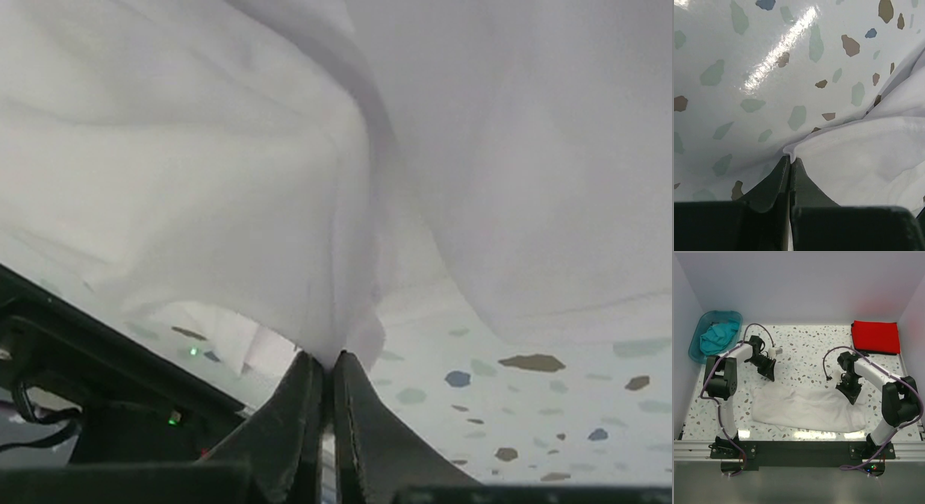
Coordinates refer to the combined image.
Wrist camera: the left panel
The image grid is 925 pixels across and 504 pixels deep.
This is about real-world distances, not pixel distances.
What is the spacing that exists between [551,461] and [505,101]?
0.244m

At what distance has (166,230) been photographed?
21.5 cm

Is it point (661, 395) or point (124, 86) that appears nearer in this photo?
point (124, 86)

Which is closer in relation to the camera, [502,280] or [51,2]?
[51,2]

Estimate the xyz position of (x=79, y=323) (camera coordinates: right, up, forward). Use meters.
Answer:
(-0.122, -0.034, 0.281)

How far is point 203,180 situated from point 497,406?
0.594 feet

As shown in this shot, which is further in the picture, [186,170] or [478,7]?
[186,170]

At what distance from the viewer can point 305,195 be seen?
7.57 inches

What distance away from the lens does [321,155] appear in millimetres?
183

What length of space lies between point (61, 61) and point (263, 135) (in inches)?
2.42

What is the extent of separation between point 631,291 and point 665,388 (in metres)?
0.094

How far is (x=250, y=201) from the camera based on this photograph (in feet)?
0.653

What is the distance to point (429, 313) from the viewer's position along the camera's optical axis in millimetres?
232

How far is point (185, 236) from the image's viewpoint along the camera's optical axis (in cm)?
21.4

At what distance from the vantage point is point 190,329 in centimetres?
26.9

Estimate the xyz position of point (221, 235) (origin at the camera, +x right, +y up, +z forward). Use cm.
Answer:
(-4.0, 0.6, 21.0)

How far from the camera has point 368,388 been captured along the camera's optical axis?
0.368ft
